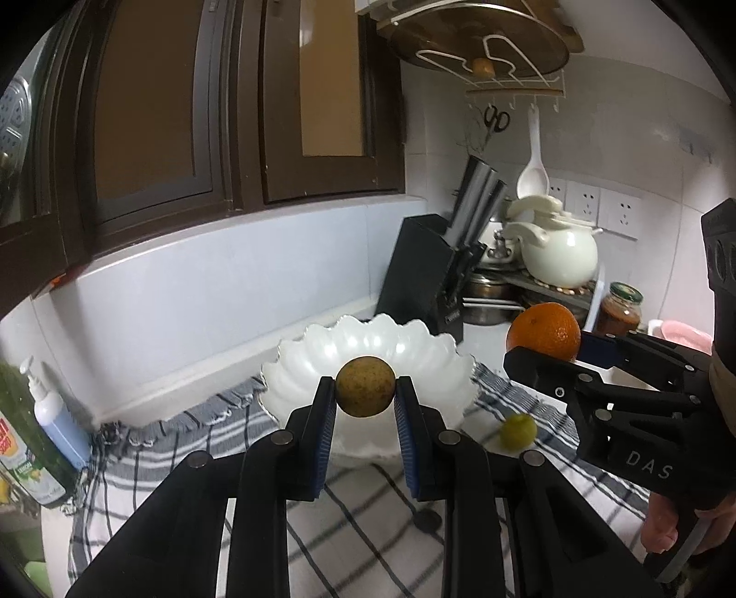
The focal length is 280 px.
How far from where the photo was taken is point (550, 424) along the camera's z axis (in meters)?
0.313

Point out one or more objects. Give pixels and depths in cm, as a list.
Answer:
- checked cloth (151, 455): 27.0 cm
- white scalloped bowl (414, 349): 44.9 cm
- small brownish-yellow round fruit (364, 386): 10.8 cm
- green fruit (518, 432): 27.8 cm

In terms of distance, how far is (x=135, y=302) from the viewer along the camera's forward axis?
0.291 meters

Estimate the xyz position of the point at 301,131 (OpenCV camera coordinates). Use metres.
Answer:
(-0.116, -0.328, 0.429)

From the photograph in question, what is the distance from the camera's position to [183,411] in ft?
1.133

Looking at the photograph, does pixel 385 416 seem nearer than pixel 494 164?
Yes

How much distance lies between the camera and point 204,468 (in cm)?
6.1

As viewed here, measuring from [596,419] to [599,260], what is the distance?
0.622 metres

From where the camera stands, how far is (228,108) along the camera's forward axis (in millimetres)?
347

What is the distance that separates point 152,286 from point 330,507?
1.158 ft

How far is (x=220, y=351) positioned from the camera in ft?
1.335

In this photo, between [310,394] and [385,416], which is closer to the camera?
[385,416]

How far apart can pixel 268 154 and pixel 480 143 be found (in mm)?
447

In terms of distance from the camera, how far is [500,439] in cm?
29.5

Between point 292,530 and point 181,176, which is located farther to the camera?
point 181,176

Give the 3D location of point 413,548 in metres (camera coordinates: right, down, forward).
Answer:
(0.047, 0.227, 0.200)

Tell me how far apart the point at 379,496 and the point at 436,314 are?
288 millimetres

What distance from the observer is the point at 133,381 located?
311mm
